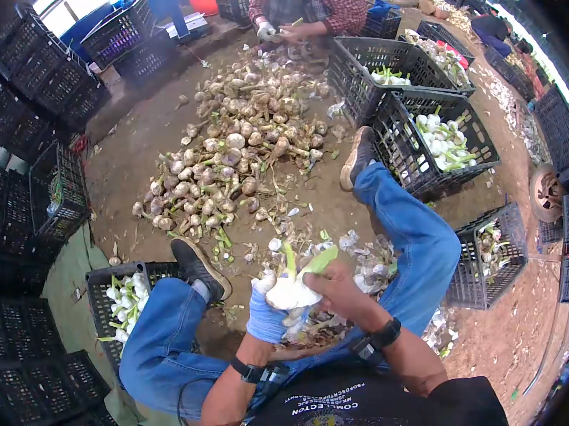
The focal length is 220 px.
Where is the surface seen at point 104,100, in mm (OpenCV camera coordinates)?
(-976, -638, 772)

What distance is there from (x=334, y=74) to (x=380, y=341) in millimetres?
944

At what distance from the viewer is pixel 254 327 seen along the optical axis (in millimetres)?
327

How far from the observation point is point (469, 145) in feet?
2.198

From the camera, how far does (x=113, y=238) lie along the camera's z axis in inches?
28.90

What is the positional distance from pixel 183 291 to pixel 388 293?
1.716 ft

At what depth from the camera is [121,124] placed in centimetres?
85.5

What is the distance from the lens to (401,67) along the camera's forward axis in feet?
2.626

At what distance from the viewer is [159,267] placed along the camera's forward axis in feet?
1.855

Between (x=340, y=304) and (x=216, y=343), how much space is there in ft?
1.888

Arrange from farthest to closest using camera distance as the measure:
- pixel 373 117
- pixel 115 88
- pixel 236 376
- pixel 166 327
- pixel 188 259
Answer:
pixel 115 88 > pixel 373 117 > pixel 188 259 > pixel 166 327 > pixel 236 376

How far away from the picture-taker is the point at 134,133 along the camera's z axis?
841mm

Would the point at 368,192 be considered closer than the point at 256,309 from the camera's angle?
No

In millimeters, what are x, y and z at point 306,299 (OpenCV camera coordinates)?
(36, 135, 324)

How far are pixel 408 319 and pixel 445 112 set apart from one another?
822mm

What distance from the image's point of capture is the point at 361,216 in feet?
2.385

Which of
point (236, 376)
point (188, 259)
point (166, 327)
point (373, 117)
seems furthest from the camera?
point (373, 117)

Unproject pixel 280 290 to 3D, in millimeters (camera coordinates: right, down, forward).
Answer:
(-6, 122, 329)

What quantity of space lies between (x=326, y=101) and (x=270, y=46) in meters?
0.499

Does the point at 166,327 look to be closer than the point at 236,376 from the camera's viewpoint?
No

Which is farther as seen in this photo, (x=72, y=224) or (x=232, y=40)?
(x=232, y=40)

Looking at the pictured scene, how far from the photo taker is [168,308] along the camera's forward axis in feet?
1.452

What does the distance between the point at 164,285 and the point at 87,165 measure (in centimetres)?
91.4
